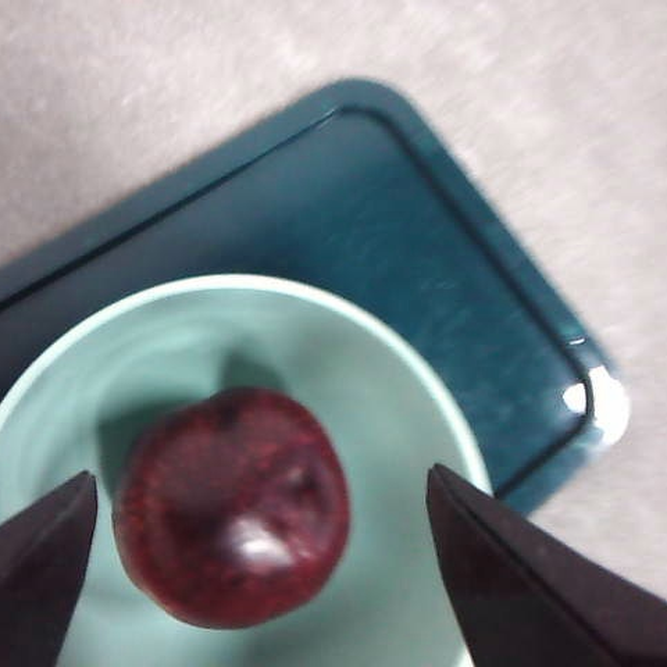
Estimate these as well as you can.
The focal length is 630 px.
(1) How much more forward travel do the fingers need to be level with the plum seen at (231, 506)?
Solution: Projected onto the approach axis, the distance from the fingertips to the plum seen at (231, 506) comes to 0.020 m.
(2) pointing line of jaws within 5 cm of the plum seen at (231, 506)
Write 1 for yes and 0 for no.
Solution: 1
